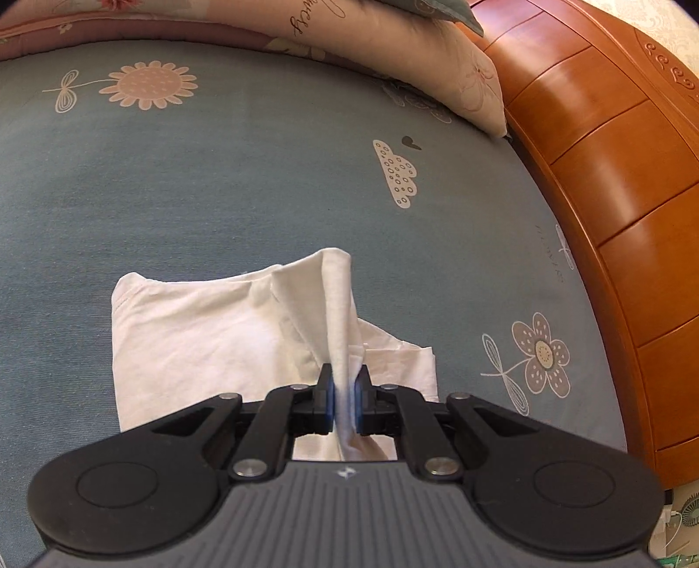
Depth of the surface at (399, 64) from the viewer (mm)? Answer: 526 millimetres
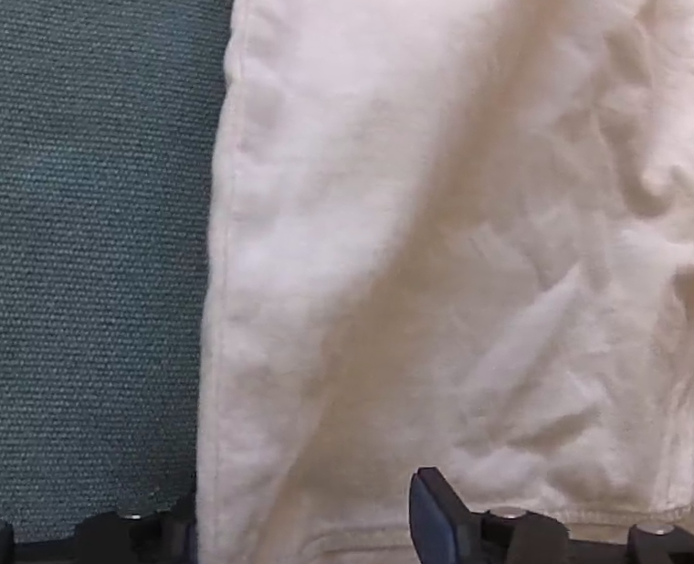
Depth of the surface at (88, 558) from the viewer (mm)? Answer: 80 millimetres
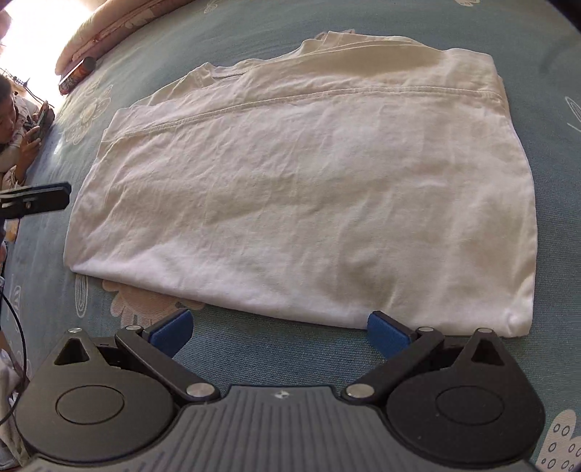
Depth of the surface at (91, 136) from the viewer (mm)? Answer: 378 millimetres
